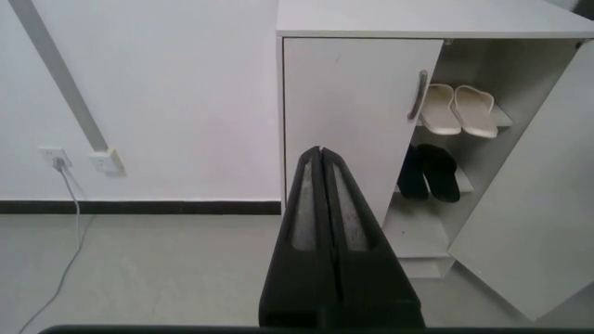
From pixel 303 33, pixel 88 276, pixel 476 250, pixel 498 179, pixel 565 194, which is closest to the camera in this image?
pixel 303 33

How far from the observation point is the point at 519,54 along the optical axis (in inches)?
27.56

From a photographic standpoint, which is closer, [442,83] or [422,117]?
[422,117]

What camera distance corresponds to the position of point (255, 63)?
0.85m

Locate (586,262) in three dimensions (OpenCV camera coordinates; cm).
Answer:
(64.0, 20.2, 66.1)

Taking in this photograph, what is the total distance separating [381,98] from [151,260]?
39.85 inches

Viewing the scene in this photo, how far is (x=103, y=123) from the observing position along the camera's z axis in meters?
0.98

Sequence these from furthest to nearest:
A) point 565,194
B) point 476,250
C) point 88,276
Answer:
point 88,276, point 476,250, point 565,194

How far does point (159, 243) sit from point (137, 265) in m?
0.11

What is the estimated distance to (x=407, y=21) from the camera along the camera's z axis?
0.53m

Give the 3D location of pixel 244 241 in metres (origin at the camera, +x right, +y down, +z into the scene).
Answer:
(-0.198, 0.279, 1.190)

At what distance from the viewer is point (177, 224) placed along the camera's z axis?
123.9 centimetres

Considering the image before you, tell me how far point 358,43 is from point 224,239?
0.93 m

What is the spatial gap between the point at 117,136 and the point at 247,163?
17.41 inches

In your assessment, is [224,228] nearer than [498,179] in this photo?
No

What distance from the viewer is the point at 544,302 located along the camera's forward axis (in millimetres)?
776

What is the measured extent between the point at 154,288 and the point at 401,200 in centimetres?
94.4

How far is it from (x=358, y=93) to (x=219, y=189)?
0.78 meters

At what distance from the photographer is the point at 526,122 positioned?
67.4 cm

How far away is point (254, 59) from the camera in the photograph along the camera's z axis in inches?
33.35

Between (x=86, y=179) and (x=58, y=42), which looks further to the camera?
(x=86, y=179)

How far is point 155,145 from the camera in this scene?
104.4 centimetres

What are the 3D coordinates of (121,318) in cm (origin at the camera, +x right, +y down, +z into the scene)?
(-56.1, 47.9, 97.3)
